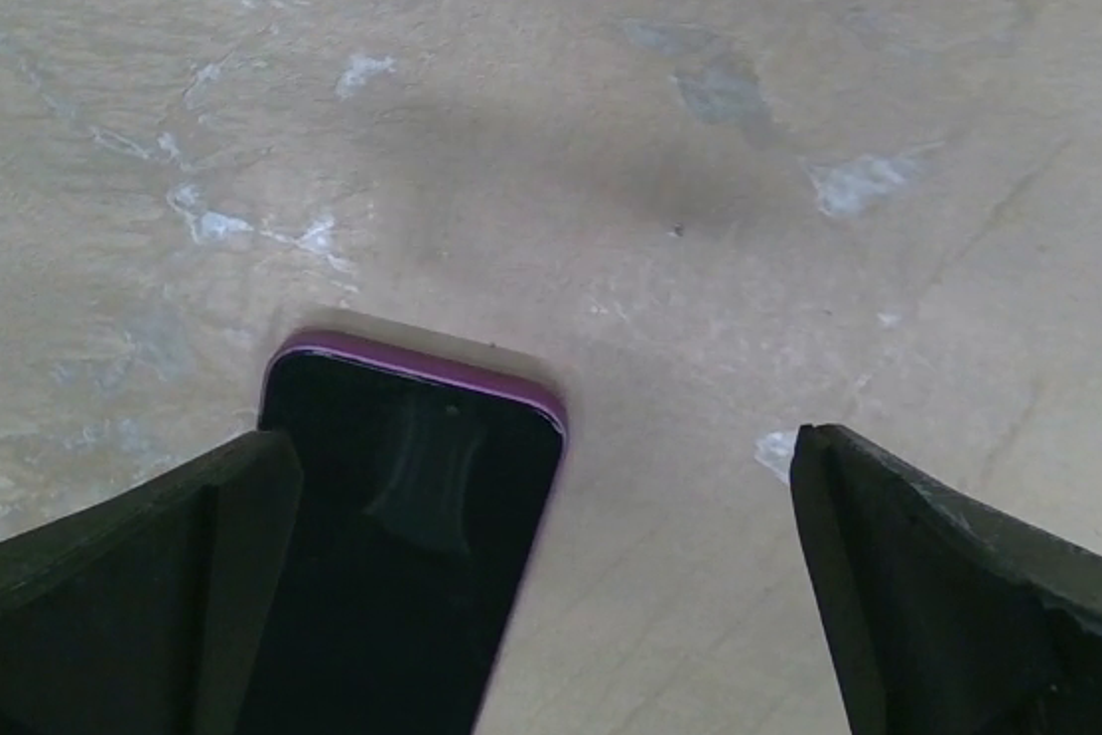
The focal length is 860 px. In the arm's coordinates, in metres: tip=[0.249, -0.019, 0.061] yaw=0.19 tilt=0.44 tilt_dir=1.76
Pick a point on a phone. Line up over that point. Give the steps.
Phone: at (429, 436)
Spot straight below the gripper: (558, 321)
Error right in the image: about -0.030 m
Error up in the image: about -0.025 m
Image right, in the arm's axes = (cos(yaw), sin(yaw)) = (cos(0.19), sin(0.19)) = (0.982, 0.189)
Image up, in the arm's axes = (-sin(yaw), cos(yaw)) = (-0.189, 0.982)
Move = error right * image right + error up * image up = -0.030 * (0.982, 0.189) + (-0.025) * (-0.189, 0.982) = (-0.025, -0.030) m
Goal = tip + move = (0.249, -0.019) + (-0.025, -0.030) = (0.224, -0.049) m
Length of the move = sqrt((-0.025)^2 + (-0.030)^2) = 0.039 m
Already lined up (within 0.02 m)? 0.039 >= 0.02, so no
